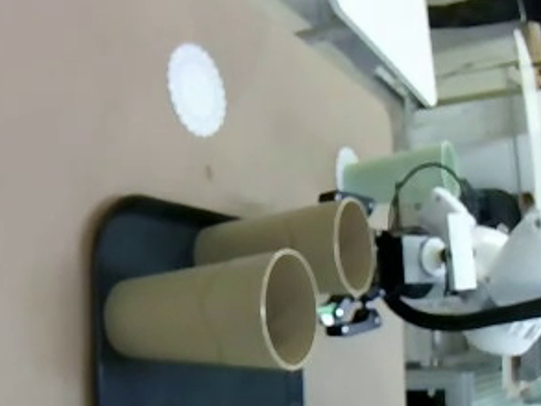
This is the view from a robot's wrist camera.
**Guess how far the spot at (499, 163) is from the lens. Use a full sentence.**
The spot at (499, 163) sits 422.7 centimetres from the camera.

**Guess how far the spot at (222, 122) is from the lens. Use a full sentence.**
The spot at (222, 122) sits 70.5 centimetres from the camera.

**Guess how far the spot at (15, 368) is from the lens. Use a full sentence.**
The spot at (15, 368) sits 44.0 centimetres from the camera.

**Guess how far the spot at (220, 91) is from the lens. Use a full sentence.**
The spot at (220, 91) sits 70.7 centimetres from the camera.

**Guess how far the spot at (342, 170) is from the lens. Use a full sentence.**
The spot at (342, 170) sits 96.8 centimetres from the camera.

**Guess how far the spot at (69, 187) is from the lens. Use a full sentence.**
The spot at (69, 187) sits 50.8 centimetres from the camera.

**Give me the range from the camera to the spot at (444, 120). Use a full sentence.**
From the lens, the spot at (444, 120) is about 421.1 centimetres away.

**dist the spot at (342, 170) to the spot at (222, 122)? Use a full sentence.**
The spot at (342, 170) and the spot at (222, 122) sit about 30.7 centimetres from each other.

